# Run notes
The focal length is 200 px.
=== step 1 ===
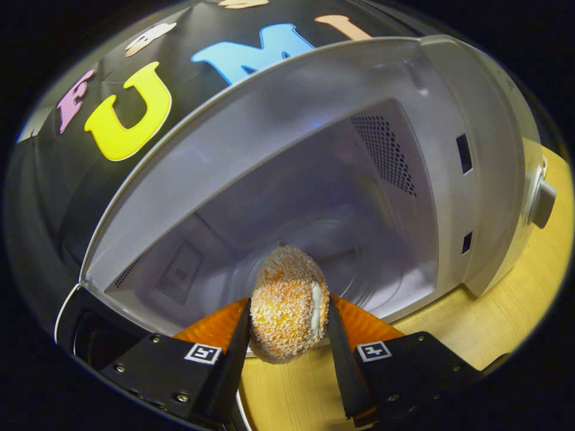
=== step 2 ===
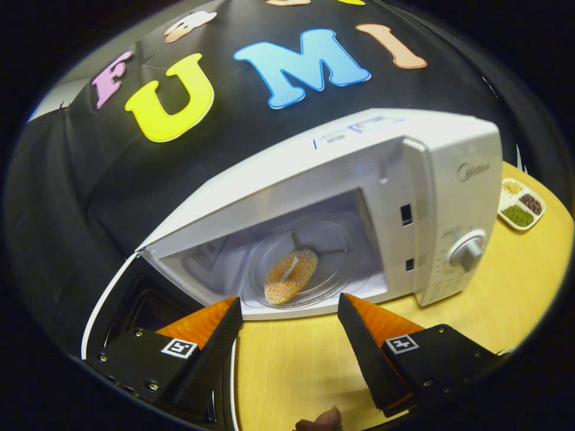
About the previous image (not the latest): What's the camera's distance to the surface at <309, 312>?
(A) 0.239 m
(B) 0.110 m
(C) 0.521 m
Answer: (B) 0.110 m
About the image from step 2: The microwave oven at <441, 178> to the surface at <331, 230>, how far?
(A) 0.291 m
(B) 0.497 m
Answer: (A) 0.291 m
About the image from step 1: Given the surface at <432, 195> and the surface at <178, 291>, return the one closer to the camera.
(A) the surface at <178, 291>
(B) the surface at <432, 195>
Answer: (B) the surface at <432, 195>
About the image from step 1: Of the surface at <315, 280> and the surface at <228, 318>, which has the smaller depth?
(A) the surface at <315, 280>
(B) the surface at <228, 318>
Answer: (B) the surface at <228, 318>
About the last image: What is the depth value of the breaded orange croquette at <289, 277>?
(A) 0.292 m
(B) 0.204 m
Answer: (A) 0.292 m
